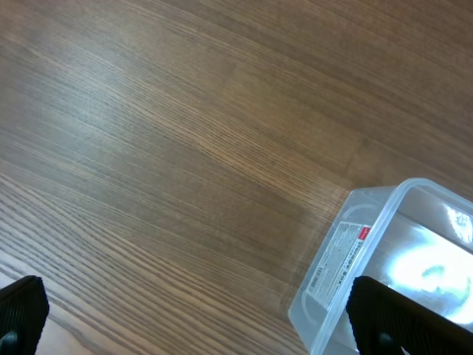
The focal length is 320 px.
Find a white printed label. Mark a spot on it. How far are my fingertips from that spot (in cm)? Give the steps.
Where the fingertips would meet: at (197, 291), depth ~ 9.5 cm
White printed label: at (343, 247), depth ~ 30.4 cm
Forward = object depth - fingertip depth = 30.4 - 9.5 = 20.9 cm
Right of the fingertips ~ 13.7 cm
Down from the fingertips ~ 3.2 cm
Distance = sqrt(forward**2 + right**2 + down**2) = sqrt(20.9**2 + 13.7**2 + 3.2**2) = 25.2 cm
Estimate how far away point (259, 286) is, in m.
0.348
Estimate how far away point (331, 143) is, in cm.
35.4
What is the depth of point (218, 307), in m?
0.346
